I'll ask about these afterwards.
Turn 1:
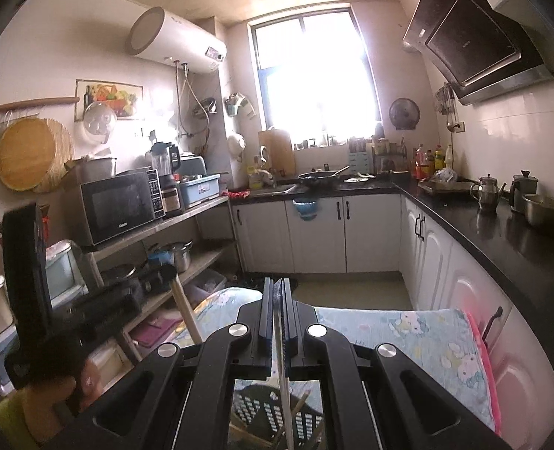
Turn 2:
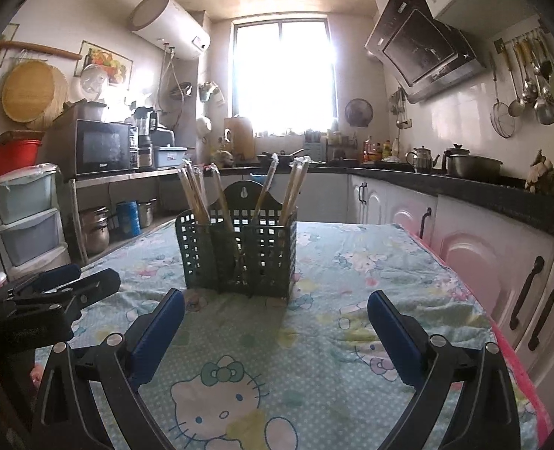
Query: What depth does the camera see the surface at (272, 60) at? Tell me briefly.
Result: The surface at (272, 60) is at a depth of 2.09 meters.
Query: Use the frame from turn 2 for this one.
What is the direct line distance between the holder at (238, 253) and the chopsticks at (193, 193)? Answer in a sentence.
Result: The holder at (238, 253) and the chopsticks at (193, 193) are 0.14 meters apart.
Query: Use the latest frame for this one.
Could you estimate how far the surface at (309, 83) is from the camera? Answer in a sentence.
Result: By my estimate, the surface at (309, 83) is 2.11 meters from the camera.
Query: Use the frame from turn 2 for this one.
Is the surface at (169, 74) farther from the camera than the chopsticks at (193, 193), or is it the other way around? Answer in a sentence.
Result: Between the surface at (169, 74) and the chopsticks at (193, 193), the one lying at greater depth is the surface at (169, 74).
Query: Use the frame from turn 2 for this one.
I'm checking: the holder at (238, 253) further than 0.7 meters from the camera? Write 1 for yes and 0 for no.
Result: 0
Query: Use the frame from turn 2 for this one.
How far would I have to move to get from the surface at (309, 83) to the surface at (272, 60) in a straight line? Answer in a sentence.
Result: Taking depth into account, the surface at (309, 83) and the surface at (272, 60) are 0.52 meters apart.
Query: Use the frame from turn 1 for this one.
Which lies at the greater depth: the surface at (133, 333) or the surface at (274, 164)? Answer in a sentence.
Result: Between the surface at (133, 333) and the surface at (274, 164), the one lying at greater depth is the surface at (274, 164).
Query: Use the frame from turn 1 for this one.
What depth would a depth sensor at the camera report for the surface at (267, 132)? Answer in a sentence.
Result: The distance between the lens and the surface at (267, 132) is 2.03 meters.
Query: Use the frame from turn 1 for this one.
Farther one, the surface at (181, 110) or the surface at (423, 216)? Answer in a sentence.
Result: As for the surface at (181, 110) and the surface at (423, 216), the farther away is the surface at (181, 110).
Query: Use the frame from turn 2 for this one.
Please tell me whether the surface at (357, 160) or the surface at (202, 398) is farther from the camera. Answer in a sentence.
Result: Between the surface at (357, 160) and the surface at (202, 398), the one lying at greater depth is the surface at (357, 160).
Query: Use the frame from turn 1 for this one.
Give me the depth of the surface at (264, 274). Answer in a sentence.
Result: The camera is separated from the surface at (264, 274) by 1.87 meters.
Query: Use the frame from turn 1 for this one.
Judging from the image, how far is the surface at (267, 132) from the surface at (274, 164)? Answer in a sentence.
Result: A string stretched from the surface at (267, 132) to the surface at (274, 164) would measure 0.33 meters.
